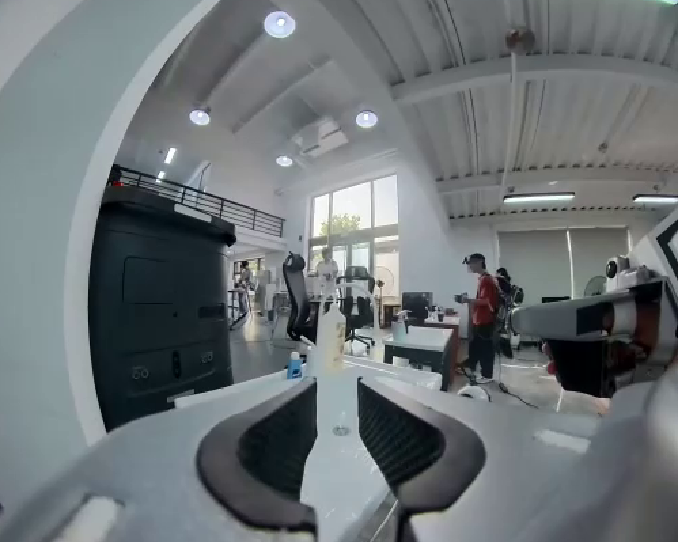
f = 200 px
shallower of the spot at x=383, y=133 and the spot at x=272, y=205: the spot at x=383, y=133
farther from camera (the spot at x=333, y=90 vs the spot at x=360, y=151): the spot at x=360, y=151
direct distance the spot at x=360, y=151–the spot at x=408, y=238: 269 cm
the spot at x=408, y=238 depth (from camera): 479 cm
